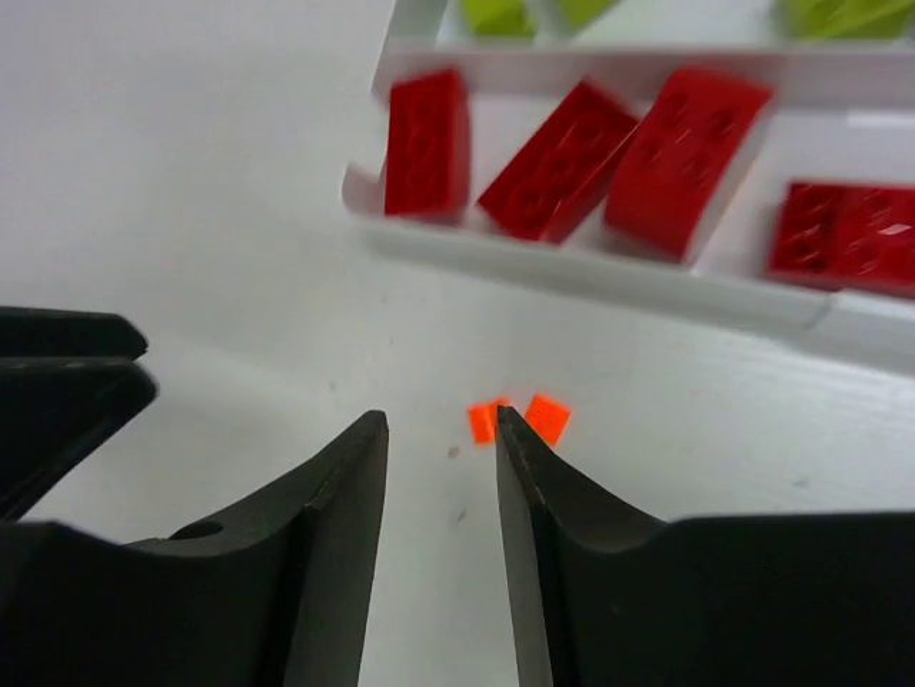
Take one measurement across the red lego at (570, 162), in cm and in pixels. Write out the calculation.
Real size ≈ 6.1 cm
Edges: (510, 233), (619, 106)
Size in pixels = √((619 - 510)² + (233 - 106)²) = 167 px
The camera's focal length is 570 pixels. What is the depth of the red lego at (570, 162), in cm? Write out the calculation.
Distance from the camera = focal length × real size / size in pixels = 570 × 6.1 / 167 = 20.8 cm
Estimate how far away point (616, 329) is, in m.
0.222
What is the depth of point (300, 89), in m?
0.306
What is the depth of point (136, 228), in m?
0.344
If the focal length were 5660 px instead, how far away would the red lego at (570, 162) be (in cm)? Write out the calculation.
Distance from the camera = focal length × real size / size in pixels = 5660 × 6.1 / 167 = 206.7 cm
